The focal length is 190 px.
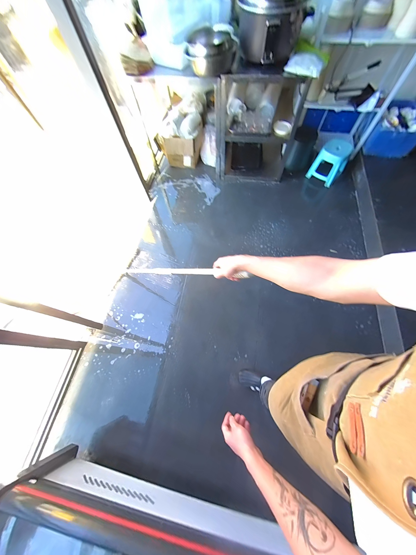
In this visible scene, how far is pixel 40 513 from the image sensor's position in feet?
2.125

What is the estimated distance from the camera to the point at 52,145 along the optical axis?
130.6cm

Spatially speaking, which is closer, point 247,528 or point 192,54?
point 247,528

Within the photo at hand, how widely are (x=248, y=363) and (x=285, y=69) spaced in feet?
5.950

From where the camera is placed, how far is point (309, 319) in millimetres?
1306

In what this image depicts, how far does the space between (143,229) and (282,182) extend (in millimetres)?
1339

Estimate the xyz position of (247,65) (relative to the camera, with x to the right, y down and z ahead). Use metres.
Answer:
(0.240, -1.300, 1.171)

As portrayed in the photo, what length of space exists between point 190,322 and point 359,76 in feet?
7.208

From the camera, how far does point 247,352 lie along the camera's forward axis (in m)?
1.319

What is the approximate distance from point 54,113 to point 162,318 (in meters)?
1.461

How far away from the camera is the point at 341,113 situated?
5.193 ft

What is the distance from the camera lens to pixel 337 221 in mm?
1581

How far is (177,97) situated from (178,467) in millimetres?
2778

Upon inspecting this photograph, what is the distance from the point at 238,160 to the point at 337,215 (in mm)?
985

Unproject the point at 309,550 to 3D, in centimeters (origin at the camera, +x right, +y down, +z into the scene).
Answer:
(14.8, 39.7, 27.8)

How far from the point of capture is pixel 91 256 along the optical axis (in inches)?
61.68

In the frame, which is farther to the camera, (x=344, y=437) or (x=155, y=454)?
(x=155, y=454)

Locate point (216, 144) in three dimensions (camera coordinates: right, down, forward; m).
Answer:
(0.072, -1.134, 1.635)

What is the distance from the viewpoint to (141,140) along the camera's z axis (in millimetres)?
1588

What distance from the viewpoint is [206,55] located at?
1050mm

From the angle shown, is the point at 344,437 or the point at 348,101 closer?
the point at 344,437

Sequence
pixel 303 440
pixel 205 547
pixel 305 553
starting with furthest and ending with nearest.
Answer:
pixel 205 547, pixel 303 440, pixel 305 553

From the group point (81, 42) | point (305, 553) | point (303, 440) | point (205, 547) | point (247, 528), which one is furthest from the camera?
point (81, 42)
